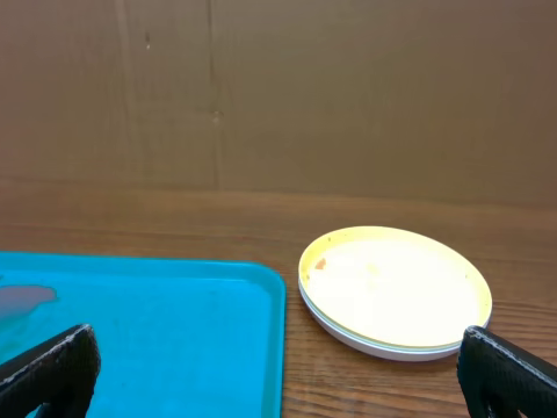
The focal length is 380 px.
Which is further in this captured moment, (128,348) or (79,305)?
(79,305)

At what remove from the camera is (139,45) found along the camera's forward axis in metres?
0.574

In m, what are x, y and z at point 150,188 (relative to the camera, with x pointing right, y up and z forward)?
(-0.221, 0.035, 0.647)

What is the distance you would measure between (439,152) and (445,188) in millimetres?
63

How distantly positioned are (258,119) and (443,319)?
398 millimetres

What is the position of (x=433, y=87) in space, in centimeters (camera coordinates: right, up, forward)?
(22.9, 17.9, 55.4)

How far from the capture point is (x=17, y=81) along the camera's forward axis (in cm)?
61.7

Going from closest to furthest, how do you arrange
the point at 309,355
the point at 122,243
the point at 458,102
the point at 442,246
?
the point at 309,355 → the point at 442,246 → the point at 122,243 → the point at 458,102

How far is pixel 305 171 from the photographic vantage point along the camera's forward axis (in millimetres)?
629

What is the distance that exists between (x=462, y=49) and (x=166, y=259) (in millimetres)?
494

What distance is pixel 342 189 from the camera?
0.635m

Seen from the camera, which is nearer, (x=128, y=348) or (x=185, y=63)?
(x=128, y=348)

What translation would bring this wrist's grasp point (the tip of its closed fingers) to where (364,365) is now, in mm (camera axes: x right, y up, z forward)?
(73, -96, 220)

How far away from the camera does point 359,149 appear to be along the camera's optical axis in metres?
0.604

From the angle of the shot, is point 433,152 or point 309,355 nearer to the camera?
point 309,355

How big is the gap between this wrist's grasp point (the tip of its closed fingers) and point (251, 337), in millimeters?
258

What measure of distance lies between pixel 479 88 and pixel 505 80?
35 mm

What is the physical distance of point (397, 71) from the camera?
1.805 feet

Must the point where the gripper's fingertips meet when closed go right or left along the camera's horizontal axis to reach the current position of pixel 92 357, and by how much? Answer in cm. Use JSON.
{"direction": "left", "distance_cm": 4.6}

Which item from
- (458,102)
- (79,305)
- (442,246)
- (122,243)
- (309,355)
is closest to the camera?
(309,355)

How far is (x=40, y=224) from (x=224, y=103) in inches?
12.76

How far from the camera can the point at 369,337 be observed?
314 mm

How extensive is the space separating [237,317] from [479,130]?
18.23 inches

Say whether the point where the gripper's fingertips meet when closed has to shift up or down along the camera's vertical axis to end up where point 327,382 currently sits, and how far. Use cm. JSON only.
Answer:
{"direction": "down", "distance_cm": 10.3}

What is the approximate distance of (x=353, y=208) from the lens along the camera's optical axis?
23.08 inches

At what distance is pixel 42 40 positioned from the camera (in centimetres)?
58.5

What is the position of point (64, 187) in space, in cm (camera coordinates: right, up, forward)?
(-37.2, 3.7, 64.9)
